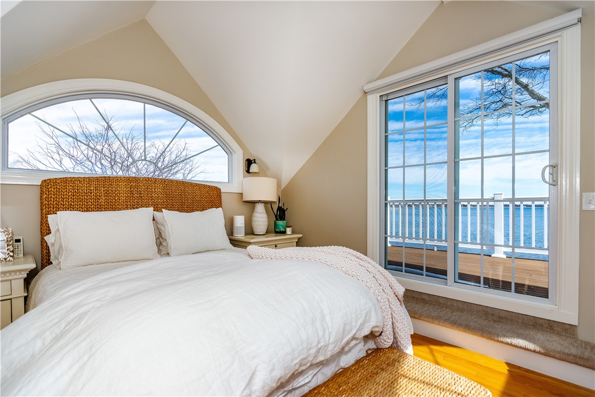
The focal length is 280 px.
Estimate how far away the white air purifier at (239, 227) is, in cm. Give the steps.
Opposite edges: (238, 215), (238, 236)
True span ≈ 26.2 cm
Apparent span = 236 - 215 = 21 px
Depth = focal length * true span / apparent span = 280 * 26.2 / 21 = 349.3 cm
